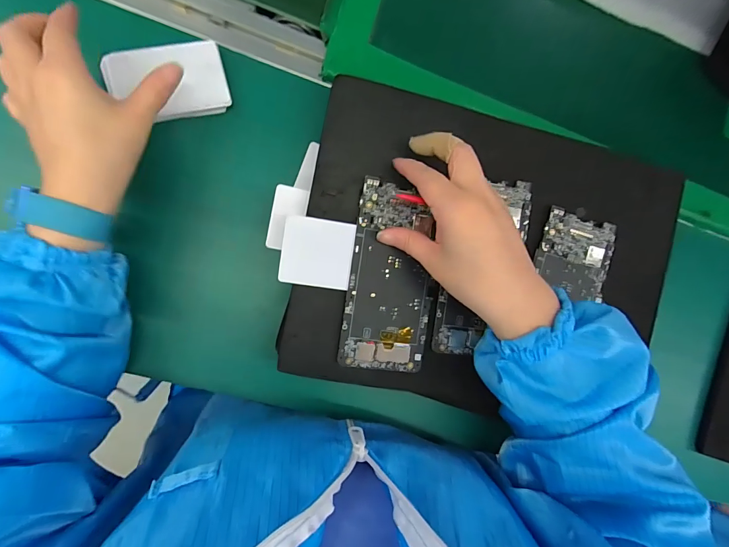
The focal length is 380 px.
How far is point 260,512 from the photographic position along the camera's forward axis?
0.21 metres

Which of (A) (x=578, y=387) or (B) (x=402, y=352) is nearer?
(A) (x=578, y=387)

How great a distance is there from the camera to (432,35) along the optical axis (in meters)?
0.39

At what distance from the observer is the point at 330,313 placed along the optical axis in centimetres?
31.5

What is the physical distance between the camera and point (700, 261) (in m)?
0.51

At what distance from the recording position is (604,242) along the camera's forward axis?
346mm

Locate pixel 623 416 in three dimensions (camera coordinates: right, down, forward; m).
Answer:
(0.187, 0.103, 0.268)

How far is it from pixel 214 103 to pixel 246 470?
292 mm

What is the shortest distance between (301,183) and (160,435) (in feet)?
0.91

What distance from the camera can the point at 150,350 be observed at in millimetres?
332

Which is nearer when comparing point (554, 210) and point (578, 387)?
point (578, 387)

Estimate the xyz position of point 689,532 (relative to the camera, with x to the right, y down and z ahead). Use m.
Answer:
(0.228, 0.182, 0.258)

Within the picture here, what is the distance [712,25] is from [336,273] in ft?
1.68

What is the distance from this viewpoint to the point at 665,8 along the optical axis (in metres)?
0.41

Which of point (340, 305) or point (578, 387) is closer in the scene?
point (578, 387)

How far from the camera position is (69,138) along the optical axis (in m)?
0.24

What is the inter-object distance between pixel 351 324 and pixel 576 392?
0.562 ft

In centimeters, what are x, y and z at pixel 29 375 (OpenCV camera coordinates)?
(-20.9, 6.4, 23.7)

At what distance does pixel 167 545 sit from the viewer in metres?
0.20

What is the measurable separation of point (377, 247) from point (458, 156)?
3.72 inches

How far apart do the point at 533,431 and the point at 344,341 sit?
166 millimetres
